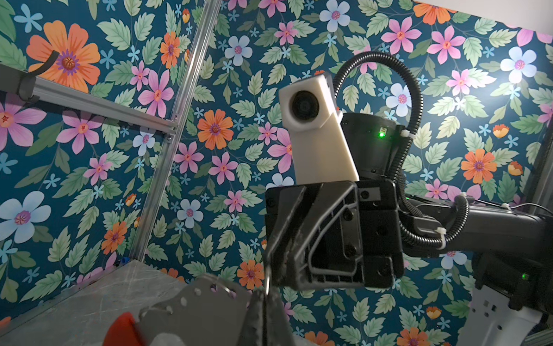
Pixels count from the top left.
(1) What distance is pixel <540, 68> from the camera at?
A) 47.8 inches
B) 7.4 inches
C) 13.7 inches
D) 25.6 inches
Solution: D)
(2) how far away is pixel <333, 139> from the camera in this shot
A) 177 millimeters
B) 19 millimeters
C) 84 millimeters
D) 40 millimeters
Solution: A)
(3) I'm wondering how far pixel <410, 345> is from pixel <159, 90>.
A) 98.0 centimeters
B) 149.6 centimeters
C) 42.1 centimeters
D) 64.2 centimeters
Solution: A)
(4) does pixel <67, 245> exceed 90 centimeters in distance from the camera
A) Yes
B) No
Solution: B)
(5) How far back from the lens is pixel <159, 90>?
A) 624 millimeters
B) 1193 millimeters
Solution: A)
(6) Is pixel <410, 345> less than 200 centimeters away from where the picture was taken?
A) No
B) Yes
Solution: B)
